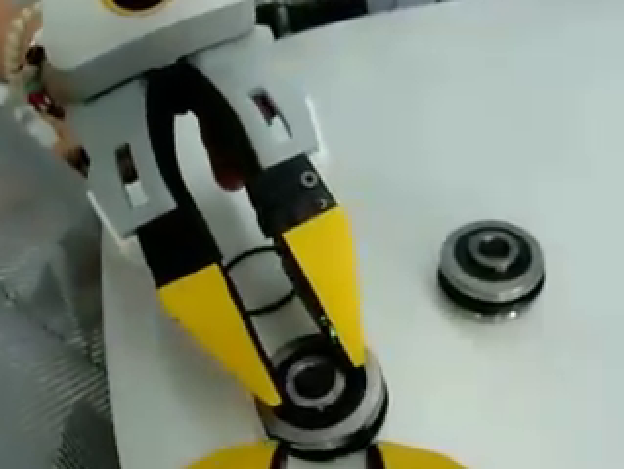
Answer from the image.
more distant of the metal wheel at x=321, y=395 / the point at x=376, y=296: point at x=376, y=296
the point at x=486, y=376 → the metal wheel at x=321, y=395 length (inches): 2.3
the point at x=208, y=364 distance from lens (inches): 6.3
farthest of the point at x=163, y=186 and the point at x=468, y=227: point at x=468, y=227
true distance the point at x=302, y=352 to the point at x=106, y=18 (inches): 5.0
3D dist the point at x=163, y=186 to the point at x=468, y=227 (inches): 4.7
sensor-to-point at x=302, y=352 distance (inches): 5.2
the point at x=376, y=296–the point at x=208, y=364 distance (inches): 3.0
